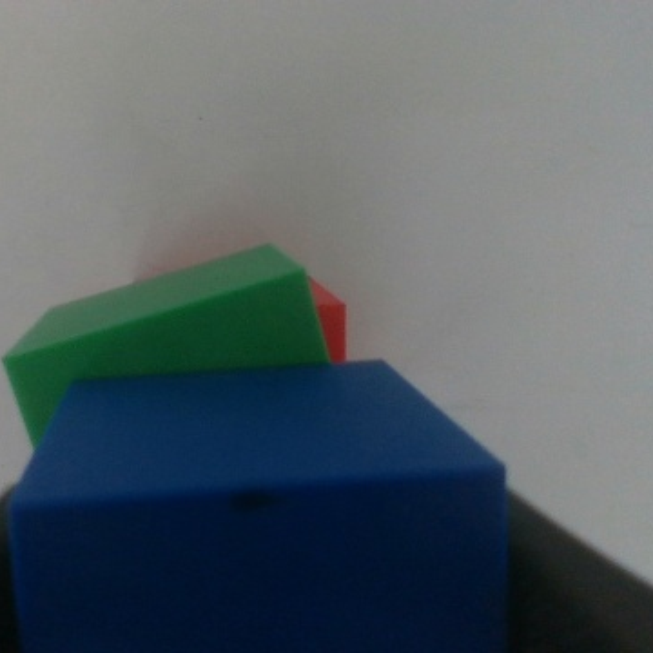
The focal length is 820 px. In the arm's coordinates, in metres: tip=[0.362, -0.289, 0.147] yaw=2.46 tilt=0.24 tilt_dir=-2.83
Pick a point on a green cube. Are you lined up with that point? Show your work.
Green cube: at (165, 336)
Where the gripper would land: (254, 539)
Gap right in the picture ≈ -0.011 m
Gap up in the picture ≈ 0.027 m
Picture right, in the arm's axes = (cos(yaw), sin(yaw)) = (cos(2.46), sin(2.46)) = (-0.777, 0.630)
Picture up, in the arm's axes = (-sin(yaw), cos(yaw)) = (-0.630, -0.777)
Move = gap right × picture right + gap up × picture up = -0.011 × (-0.777, 0.630) + 0.027 × (-0.630, -0.777) = (-0.008, -0.028) m
Target = tip + move = (0.362, -0.289) + (-0.008, -0.028) = (0.354, -0.317) m
Length of the move = √((-0.008)² + (-0.028)²) = 0.029 m
Lined up (within 0.02 m)? 0.029 ≥ 0.02, so no
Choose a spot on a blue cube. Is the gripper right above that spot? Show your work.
Blue cube: at (256, 517)
Where the gripper would land: (254, 539)
Gap right in the picture ≈ -0.004 m
Gap up in the picture ≈ 0.014 m
Picture right, in the arm's axes = (cos(yaw), sin(yaw)) = (cos(2.46), sin(2.46)) = (-0.777, 0.630)
Picture up, in the arm's axes = (-sin(yaw), cos(yaw)) = (-0.630, -0.777)
Move = gap right × picture right + gap up × picture up = -0.004 × (-0.777, 0.630) + 0.014 × (-0.630, -0.777) = (-0.006, -0.013) m
Target = tip + move = (0.362, -0.289) + (-0.006, -0.013) = (0.356, -0.302) m
Length of the move = √((-0.006)² + (-0.013)²) = 0.014 m
Lined up (within 0.02 m)? 0.014 < 0.02, so yes
